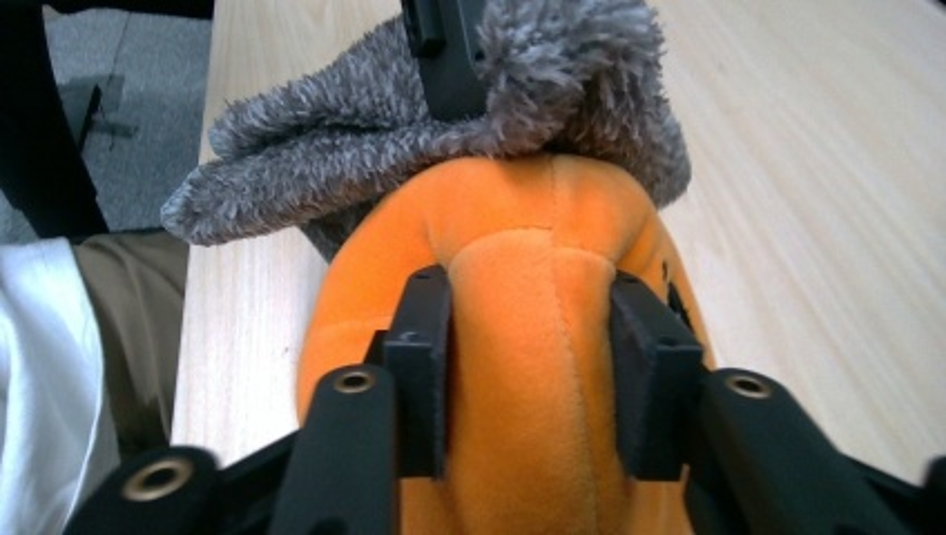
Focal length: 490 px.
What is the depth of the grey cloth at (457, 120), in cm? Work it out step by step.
True span: about 11.4 cm
Edges: (219, 156), (660, 90)
Span in pixels = sqrt((660 - 219)^2 + (156 - 90)^2) = 446 px
Distance = focal length * true span / span in pixels = 490 * 11.4 / 446 = 12.5 cm
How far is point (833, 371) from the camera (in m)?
0.22
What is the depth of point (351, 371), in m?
0.07
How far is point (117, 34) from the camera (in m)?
1.32
